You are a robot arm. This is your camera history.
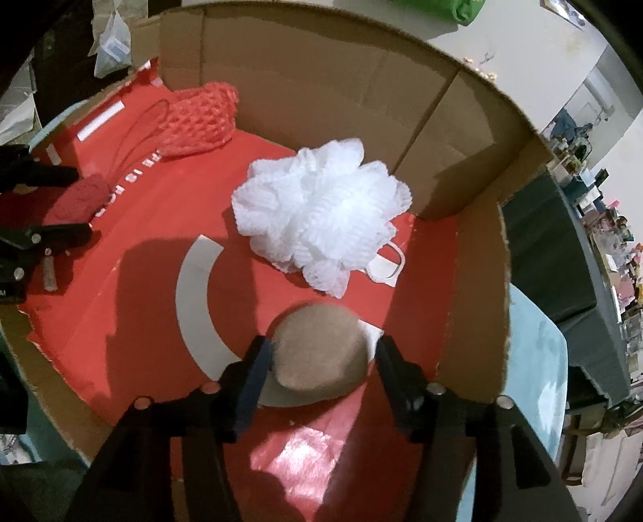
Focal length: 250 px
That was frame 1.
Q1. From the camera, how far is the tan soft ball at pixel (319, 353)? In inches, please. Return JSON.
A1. {"result_in": 4.7}

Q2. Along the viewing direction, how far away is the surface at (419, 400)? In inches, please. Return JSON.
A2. {"result_in": 2.8}

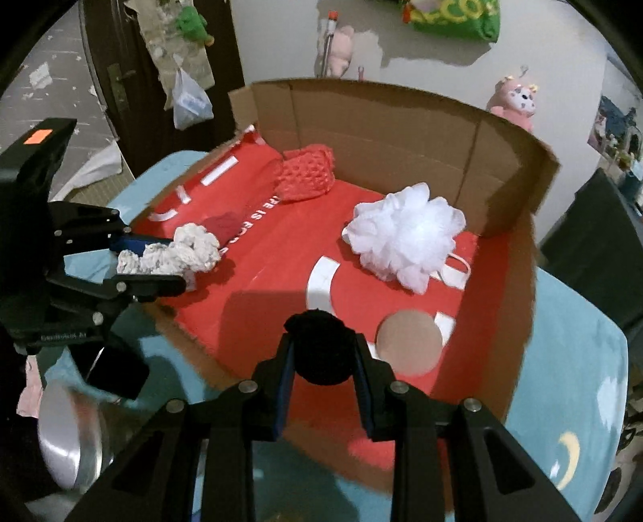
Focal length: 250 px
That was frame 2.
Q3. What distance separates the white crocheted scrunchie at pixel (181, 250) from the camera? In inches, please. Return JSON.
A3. {"result_in": 5.8}

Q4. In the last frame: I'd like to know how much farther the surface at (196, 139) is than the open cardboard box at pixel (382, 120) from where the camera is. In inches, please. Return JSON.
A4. {"result_in": 33.3}

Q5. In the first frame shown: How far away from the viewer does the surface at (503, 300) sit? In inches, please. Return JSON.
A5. {"result_in": 3.8}

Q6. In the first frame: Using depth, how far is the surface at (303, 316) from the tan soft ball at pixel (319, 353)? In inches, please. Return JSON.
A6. {"result_in": 0.9}

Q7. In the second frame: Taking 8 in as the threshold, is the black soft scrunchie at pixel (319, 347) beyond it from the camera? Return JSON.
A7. {"result": false}

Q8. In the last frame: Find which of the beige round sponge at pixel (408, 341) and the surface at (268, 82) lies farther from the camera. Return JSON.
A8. {"result": "surface at (268, 82)"}

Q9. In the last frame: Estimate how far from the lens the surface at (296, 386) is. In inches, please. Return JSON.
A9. {"result_in": 6.7}

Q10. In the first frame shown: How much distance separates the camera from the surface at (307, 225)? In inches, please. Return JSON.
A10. {"result_in": 4.4}

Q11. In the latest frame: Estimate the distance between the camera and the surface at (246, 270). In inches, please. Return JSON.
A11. {"result_in": 9.1}

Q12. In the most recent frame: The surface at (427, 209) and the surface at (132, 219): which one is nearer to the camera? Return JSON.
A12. {"result": "surface at (427, 209)"}

